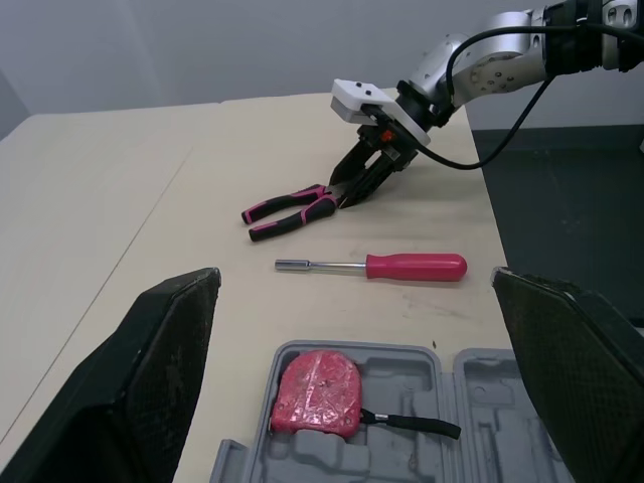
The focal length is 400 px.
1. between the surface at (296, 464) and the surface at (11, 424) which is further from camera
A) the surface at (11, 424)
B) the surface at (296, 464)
A)
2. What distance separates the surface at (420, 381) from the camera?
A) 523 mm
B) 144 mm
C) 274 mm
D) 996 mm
C)
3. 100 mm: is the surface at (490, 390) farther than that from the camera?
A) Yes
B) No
A)
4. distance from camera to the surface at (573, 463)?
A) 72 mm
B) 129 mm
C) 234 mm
A)
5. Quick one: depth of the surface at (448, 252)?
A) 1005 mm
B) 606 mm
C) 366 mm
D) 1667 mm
C)
